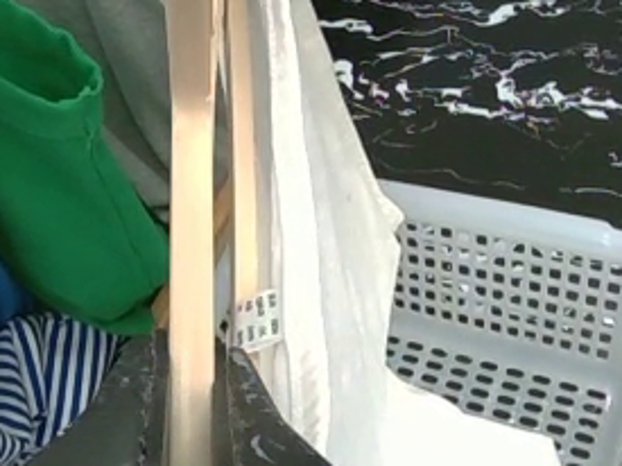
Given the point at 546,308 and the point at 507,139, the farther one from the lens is the point at 507,139.
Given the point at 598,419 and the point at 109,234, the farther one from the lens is the point at 598,419.
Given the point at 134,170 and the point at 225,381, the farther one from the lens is the point at 134,170.
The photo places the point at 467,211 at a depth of 50.6 cm.
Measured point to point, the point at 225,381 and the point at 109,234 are 34.2 cm apart.
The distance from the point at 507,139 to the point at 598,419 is 22.2 cm.
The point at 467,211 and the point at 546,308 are 7.7 cm apart.
